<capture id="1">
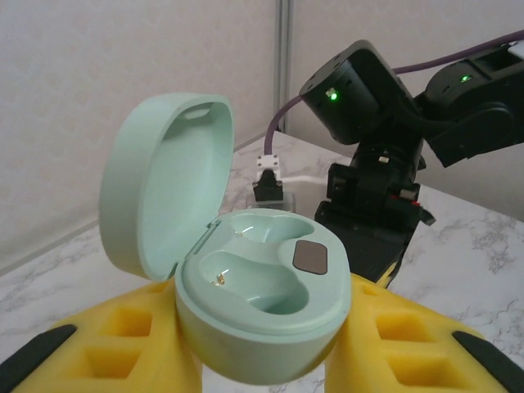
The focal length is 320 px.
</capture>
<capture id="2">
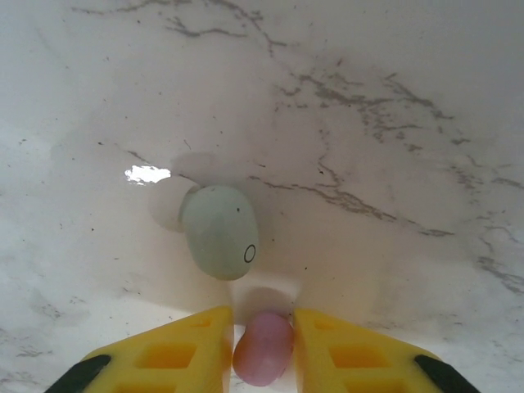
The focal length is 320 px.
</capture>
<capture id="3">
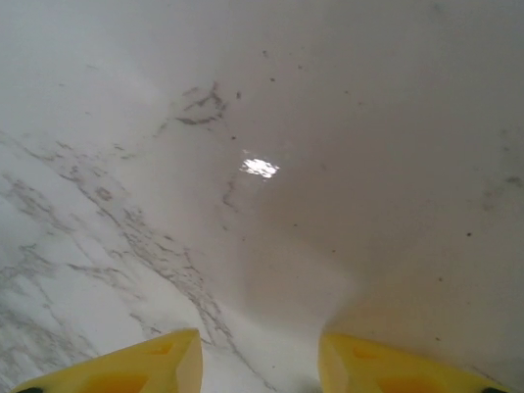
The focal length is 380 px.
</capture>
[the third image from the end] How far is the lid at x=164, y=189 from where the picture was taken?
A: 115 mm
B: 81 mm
B
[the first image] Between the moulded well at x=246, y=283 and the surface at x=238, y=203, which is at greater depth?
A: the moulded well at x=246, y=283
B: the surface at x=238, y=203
B
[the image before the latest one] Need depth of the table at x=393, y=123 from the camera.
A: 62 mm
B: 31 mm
A
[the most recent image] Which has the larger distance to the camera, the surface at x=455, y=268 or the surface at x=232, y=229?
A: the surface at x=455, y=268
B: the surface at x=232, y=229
B
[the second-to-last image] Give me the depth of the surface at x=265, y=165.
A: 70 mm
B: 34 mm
A
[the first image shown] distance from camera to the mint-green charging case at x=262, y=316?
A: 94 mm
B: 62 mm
B
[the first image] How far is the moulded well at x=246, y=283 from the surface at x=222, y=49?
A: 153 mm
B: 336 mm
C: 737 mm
C
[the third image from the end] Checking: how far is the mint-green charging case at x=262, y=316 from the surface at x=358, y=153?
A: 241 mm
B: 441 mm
A
